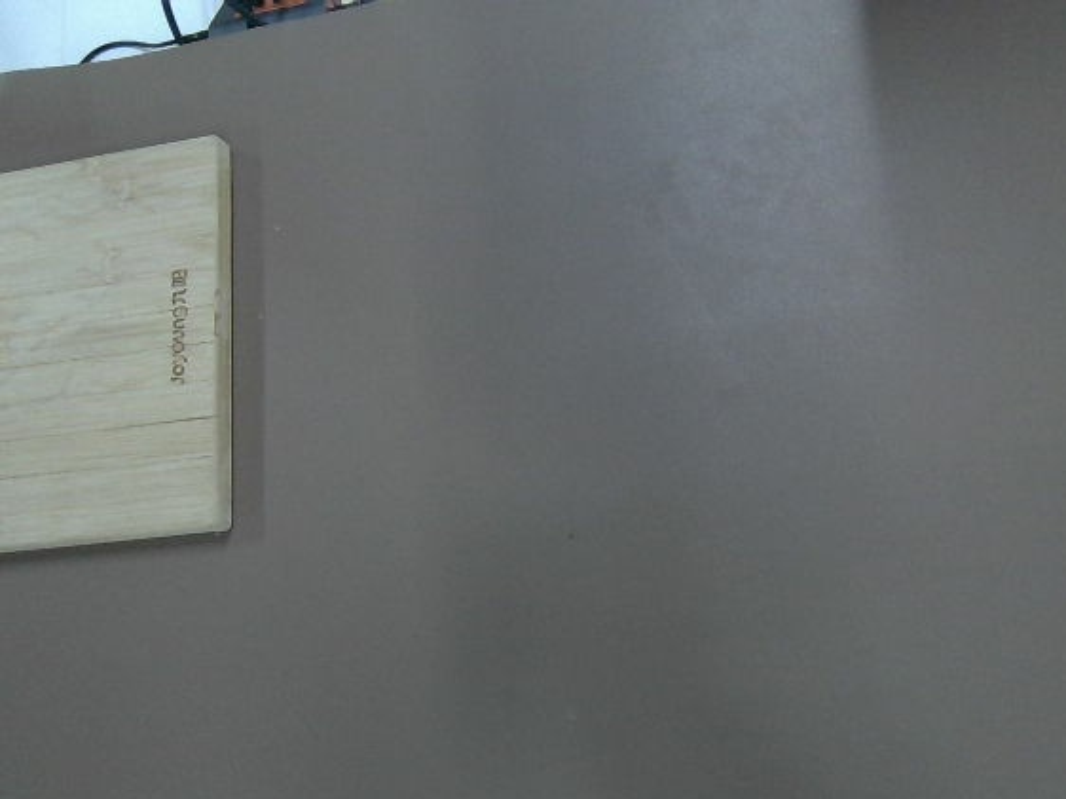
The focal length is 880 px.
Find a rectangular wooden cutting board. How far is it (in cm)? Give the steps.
Pixel: (116, 241)
Edges: (115, 154), (115, 539)
Apparent size = 539 − 154 = 385 px
Real size ≈ 23.9 cm
Distance = focal length × real size / apparent size = 880 × 23.9 / 385 = 54.6 cm
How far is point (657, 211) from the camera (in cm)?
49.4
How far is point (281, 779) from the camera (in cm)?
47.9
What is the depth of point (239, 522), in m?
0.507
